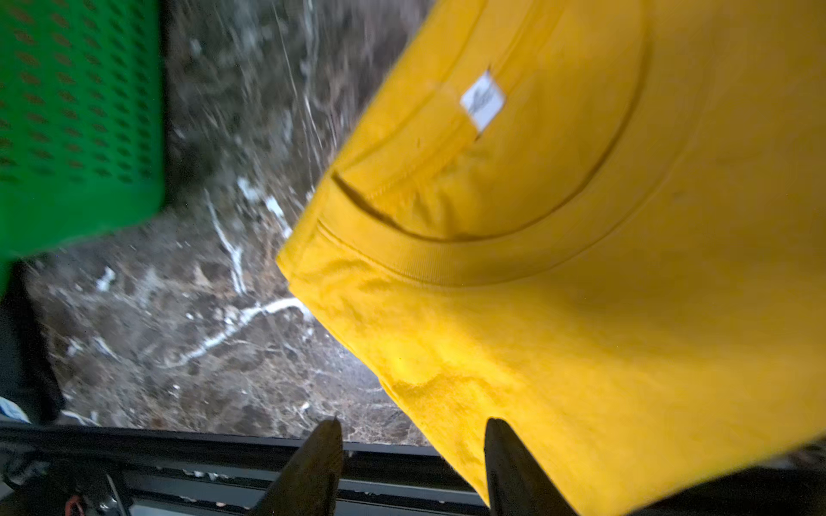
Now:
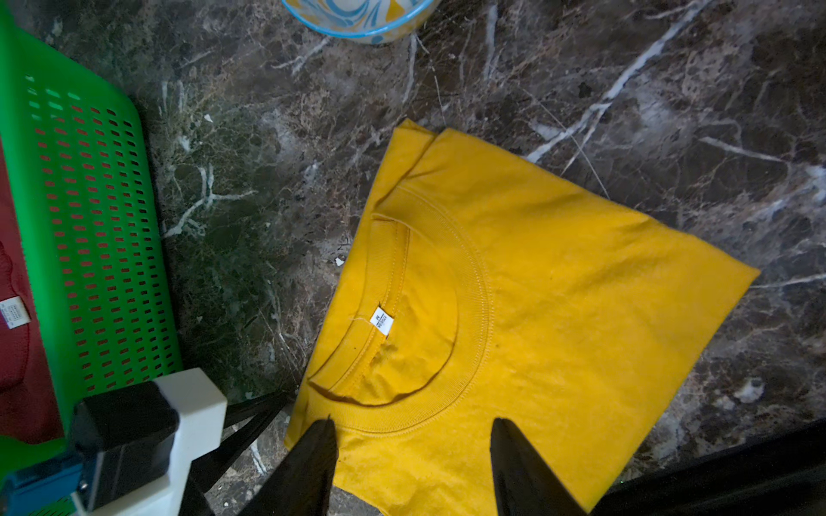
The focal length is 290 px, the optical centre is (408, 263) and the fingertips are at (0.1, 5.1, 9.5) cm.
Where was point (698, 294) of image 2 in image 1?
out of view
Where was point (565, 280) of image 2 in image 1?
out of view
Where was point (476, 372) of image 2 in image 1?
[614, 231]
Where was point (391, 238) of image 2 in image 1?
out of view
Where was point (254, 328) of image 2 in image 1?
[271, 82]
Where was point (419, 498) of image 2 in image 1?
[440, 385]
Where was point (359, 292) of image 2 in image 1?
[459, 40]
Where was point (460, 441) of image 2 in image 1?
[532, 330]
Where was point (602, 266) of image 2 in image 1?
out of view
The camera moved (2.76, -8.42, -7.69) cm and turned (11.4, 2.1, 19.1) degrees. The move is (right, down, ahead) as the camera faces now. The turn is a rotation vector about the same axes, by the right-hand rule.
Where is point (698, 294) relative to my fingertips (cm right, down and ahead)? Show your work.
Same point in image 1: out of view, so can't triangulate
Estimated depth ~ 16.9 cm
Right of the camera = (x - centre x) * depth / focal length = (698 - 408) * 16.9 / 290 = 16.9 cm
Down from the camera = (y - centre y) * depth / focal length = (294 - 263) * 16.9 / 290 = 1.8 cm
From the fingertips = (right, down, depth) - fingertips = (16.9, 1.8, 16.9) - (0.1, 5.1, 9.5) = (16.8, -3.3, 7.4) cm
Between the fingers? no
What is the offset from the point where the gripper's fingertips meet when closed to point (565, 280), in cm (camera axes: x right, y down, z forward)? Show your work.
Same point in image 1: out of view, so can't triangulate
Estimated depth ~ 18.5 cm
Right of the camera = (x - centre x) * depth / focal length = (565 - 408) * 18.5 / 290 = 10.0 cm
Down from the camera = (y - centre y) * depth / focal length = (280 - 263) * 18.5 / 290 = 1.1 cm
From the fingertips = (right, down, depth) - fingertips = (10.0, 1.1, 18.5) - (0.1, 5.1, 9.5) = (9.9, -4.0, 9.0) cm
Between the fingers? no
